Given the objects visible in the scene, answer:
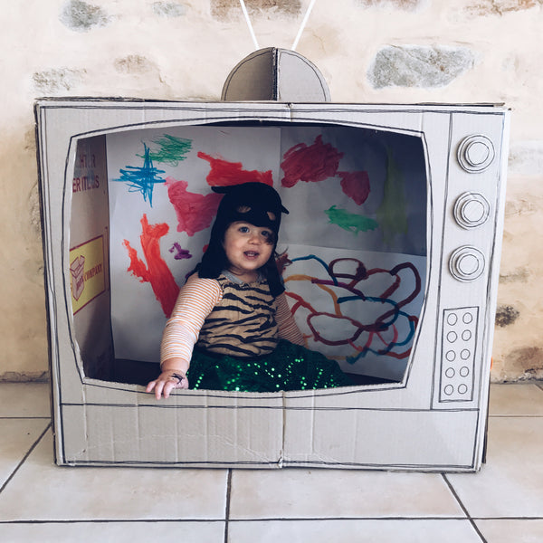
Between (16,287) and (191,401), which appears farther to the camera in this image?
(16,287)

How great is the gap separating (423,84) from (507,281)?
1.50 ft

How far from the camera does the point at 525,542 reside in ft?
2.35

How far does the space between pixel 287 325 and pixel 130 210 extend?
0.39 meters

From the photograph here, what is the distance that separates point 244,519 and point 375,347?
0.51 meters

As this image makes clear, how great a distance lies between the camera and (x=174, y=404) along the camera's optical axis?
2.75ft

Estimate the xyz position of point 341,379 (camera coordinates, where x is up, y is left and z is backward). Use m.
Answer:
(-0.20, -0.13, -1.04)

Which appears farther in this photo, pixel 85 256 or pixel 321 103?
pixel 85 256

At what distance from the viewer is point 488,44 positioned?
45.4 inches

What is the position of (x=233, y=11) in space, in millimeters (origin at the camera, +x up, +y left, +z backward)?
(521, 77, -1131)

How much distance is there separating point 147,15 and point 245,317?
63 cm

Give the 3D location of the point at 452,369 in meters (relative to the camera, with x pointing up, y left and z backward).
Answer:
(-0.14, -0.26, -0.83)

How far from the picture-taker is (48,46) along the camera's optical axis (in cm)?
113

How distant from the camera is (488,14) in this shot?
1146mm

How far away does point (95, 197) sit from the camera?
1.03 metres

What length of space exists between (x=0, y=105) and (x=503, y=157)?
95 cm

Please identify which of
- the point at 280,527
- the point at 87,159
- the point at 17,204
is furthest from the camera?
the point at 17,204

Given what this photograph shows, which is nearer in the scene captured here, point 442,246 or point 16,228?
point 442,246

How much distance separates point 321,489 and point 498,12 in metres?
0.98

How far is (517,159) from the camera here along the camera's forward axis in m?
1.18

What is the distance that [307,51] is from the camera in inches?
45.3

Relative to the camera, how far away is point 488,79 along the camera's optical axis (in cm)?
117

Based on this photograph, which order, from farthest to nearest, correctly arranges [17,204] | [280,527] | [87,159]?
[17,204] → [87,159] → [280,527]
